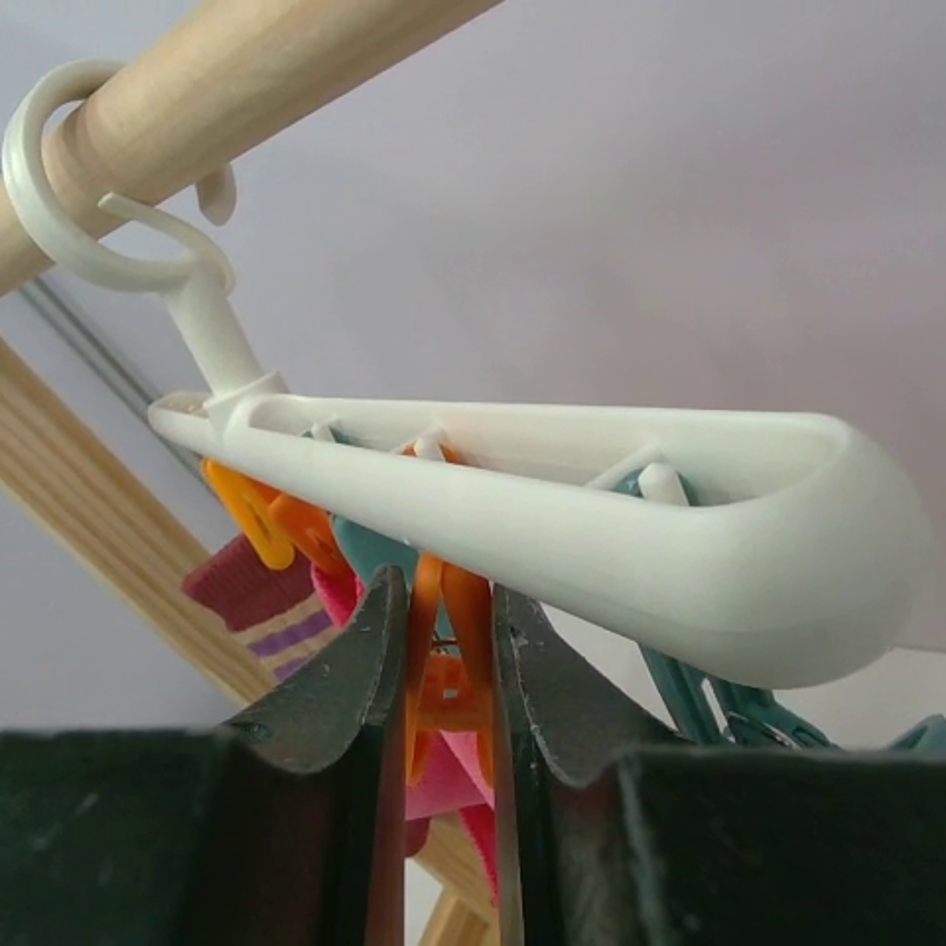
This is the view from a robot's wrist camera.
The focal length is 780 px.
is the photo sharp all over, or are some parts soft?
it's a bit soft and grainy overall, though the main shapes are still clear.
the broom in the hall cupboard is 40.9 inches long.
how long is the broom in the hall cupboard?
the broom is 40.9 inches long.
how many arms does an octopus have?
eight arms
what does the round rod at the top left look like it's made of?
light-coloured wood
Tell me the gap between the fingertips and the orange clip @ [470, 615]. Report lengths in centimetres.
2.3 cm.
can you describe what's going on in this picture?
a dark two-jawed gripper is closed around an orange clothes peg on a white plastic hanger, with other pegs, some colourful fabric and a wooden frame around it.
